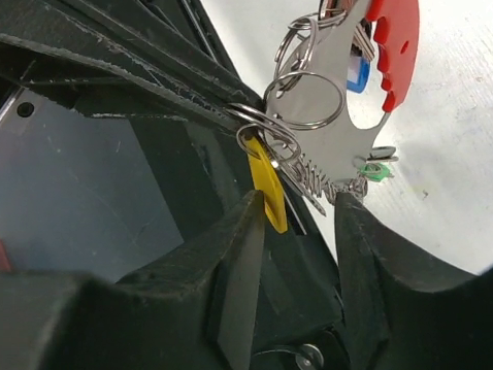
Along the camera's left-right direction, which way would the red grip at column 394, row 6 have to move to get farther from the yellow key at column 265, row 178: left or right?
Answer:
right
If the red grip at column 394, row 6 were spun around to face directly away from the yellow key at column 265, row 178, which side of the picture would it be facing, right or left?
Answer:
right
